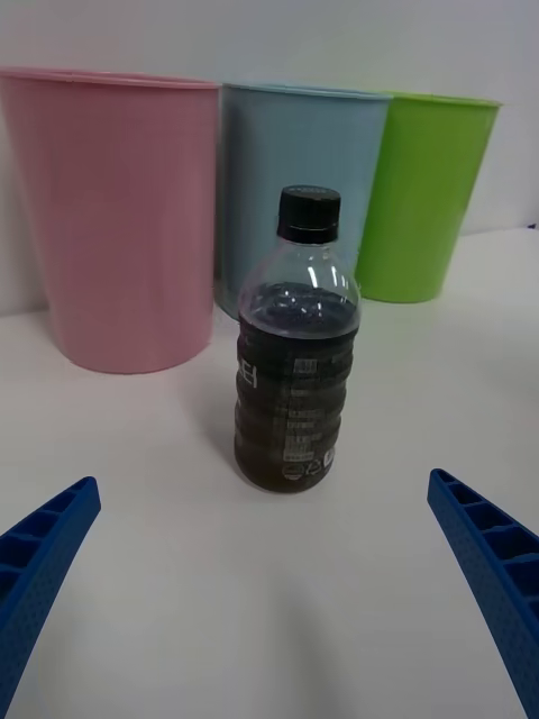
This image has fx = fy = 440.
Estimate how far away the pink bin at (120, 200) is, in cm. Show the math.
Actual size ≈ 13.7 cm
Opposite edges: (31, 219), (212, 224)
Size in pixels = √((212 - 31)² + (224 - 219)²) = 181 px
Distance = focal length × actual size / size in pixels = 440 × 13.7 / 181 = 33.3 cm
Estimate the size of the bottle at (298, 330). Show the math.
Actual size ≈ 18.1 cm
Opposite edges: (293, 491), (303, 186)
Size in pixels = √((303 - 293)² + (491 - 186)²) = 305 px
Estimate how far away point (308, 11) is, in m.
0.462
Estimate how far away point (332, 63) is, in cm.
50.2
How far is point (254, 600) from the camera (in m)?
0.221
